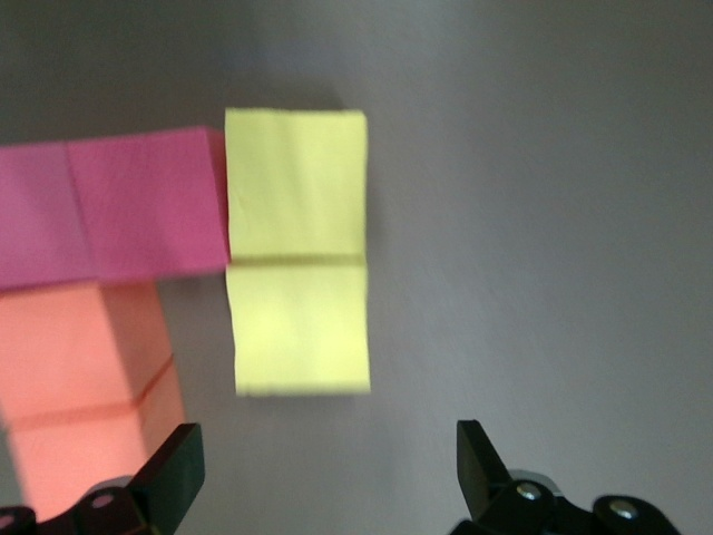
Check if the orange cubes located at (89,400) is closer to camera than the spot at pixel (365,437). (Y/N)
Y
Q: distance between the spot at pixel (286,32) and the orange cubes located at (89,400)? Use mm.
About 206 mm
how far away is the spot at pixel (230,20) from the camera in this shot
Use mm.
About 221 mm
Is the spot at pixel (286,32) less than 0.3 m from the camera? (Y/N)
Y
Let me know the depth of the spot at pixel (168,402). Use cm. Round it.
About 25 cm
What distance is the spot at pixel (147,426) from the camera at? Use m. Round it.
About 0.21 m
